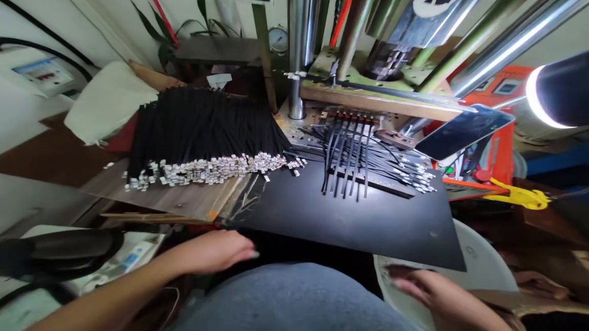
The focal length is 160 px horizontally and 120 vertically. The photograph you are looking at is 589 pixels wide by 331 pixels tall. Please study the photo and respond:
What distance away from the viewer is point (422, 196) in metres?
0.345

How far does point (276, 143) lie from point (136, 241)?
2.707 feet

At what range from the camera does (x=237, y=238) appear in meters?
0.292

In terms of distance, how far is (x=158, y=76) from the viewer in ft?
2.156

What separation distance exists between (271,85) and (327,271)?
1.723ft

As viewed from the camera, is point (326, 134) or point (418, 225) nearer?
point (418, 225)

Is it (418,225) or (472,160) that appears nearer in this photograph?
(418,225)

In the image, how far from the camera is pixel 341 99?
254 millimetres

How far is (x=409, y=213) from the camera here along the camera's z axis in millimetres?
326

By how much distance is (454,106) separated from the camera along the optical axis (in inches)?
9.14

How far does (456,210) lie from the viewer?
1116 millimetres

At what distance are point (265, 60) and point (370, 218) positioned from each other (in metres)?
0.470

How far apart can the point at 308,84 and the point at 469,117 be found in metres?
0.349

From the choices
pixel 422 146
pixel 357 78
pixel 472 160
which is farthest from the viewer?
pixel 472 160

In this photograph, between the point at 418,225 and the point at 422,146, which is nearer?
the point at 418,225

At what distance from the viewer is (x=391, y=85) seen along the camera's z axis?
0.864ft

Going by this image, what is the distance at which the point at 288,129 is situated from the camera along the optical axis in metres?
0.440

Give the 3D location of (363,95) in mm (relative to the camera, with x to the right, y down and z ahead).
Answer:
(111, -150, 243)

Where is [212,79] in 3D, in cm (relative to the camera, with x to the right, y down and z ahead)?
(-44.1, -62.2, 85.9)

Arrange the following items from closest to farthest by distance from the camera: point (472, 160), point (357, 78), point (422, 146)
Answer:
point (357, 78) → point (422, 146) → point (472, 160)

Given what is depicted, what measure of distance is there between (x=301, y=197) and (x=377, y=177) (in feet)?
0.585

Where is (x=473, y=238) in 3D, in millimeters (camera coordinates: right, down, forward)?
(685, 370, 601)

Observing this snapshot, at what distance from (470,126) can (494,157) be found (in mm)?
261
